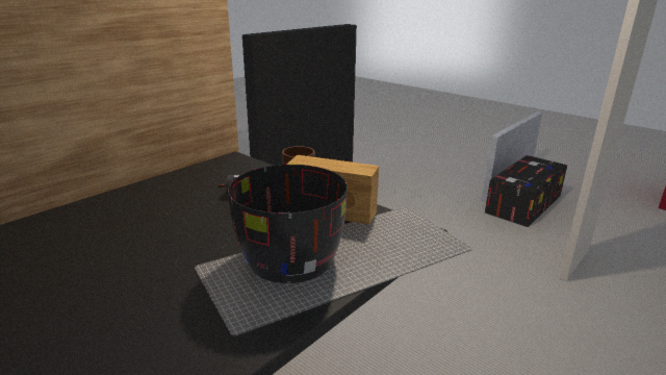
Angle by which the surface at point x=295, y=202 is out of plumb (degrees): 9°
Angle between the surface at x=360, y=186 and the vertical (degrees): 0°
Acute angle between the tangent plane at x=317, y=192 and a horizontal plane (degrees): 85°
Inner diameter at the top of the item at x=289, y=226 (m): 0.203 meters
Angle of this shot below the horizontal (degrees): 24°
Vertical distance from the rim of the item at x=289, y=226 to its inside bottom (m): 0.146 meters
